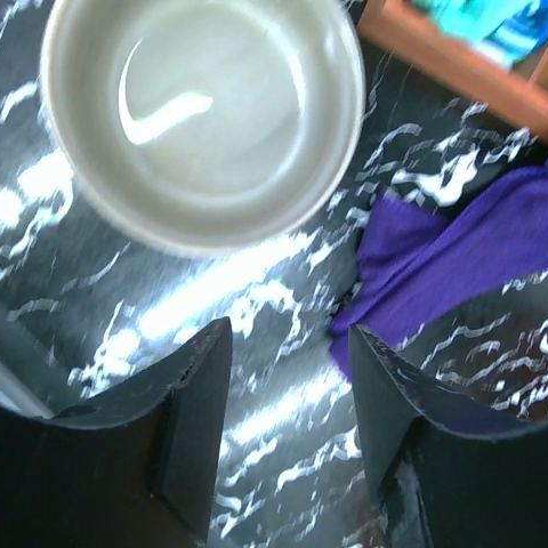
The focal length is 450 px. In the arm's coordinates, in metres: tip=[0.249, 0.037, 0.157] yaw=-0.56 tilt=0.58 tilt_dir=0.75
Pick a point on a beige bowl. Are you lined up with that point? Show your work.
Beige bowl: at (207, 117)
Where the gripper would land: (258, 237)
Gap right in the image: about -0.030 m
Gap up in the image: about 0.074 m
Image right, in the arm's axes = (cos(yaw), sin(yaw)) = (cos(-0.56), sin(-0.56)) = (0.847, -0.531)
Image up, in the arm's axes = (-sin(yaw), cos(yaw)) = (0.531, 0.847)
Move = gap right * image right + gap up * image up = -0.030 * (0.847, -0.531) + 0.074 * (0.531, 0.847) = (0.014, 0.079) m
Goal = tip + move = (0.249, 0.037) + (0.014, 0.079) = (0.263, 0.116) m
Length of the move = sqrt(0.014^2 + 0.079^2) = 0.080 m
Lined up (within 0.02 m)? 0.080 >= 0.02, so no
